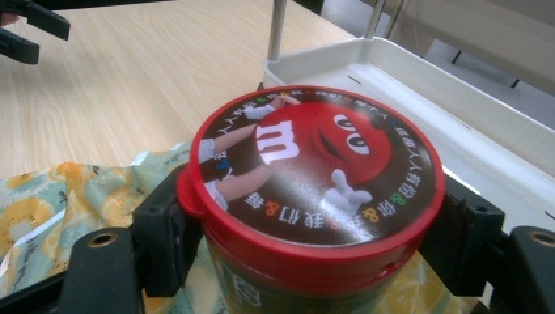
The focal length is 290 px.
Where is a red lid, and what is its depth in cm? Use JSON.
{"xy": [310, 183], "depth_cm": 7.0}
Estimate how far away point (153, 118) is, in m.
0.332
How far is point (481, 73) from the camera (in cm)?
203.2
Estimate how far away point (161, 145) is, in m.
0.302
